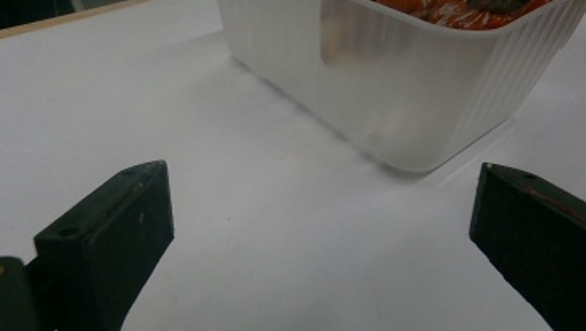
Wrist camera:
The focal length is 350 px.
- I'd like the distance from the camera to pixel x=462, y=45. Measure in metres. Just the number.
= 0.145
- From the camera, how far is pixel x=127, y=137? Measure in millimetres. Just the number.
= 244
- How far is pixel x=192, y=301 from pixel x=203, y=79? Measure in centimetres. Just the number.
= 19.7
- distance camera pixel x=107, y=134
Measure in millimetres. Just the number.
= 247
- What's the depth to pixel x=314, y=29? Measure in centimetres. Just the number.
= 20.5
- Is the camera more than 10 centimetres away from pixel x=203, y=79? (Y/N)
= Y
